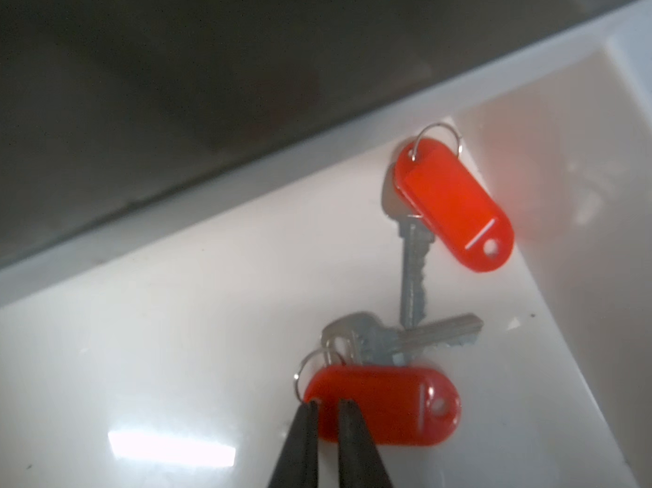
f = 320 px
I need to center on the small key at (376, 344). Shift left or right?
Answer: right
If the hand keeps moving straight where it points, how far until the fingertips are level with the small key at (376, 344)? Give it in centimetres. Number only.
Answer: 2.0
